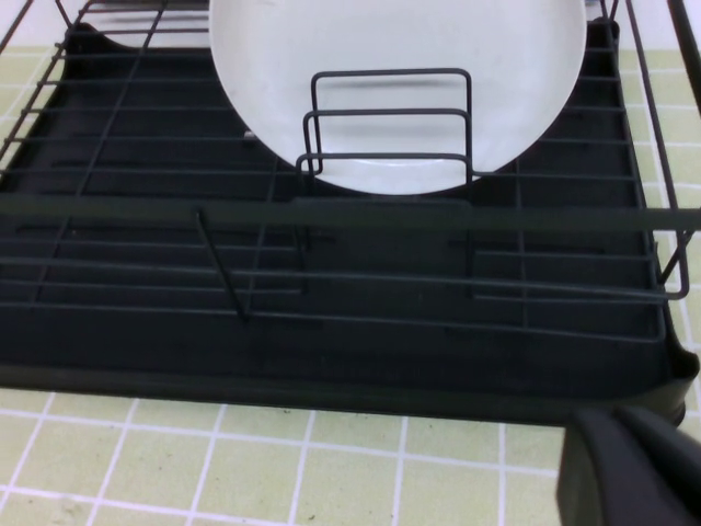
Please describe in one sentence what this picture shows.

The picture shows a white plate standing in a black wire dish rack with a black tray, placed on a pale green tiled surface, with a blurred dark object in the lower right corner.

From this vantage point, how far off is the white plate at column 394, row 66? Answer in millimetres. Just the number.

353

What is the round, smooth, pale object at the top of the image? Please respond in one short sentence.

It is a white plate.

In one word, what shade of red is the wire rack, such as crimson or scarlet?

Black

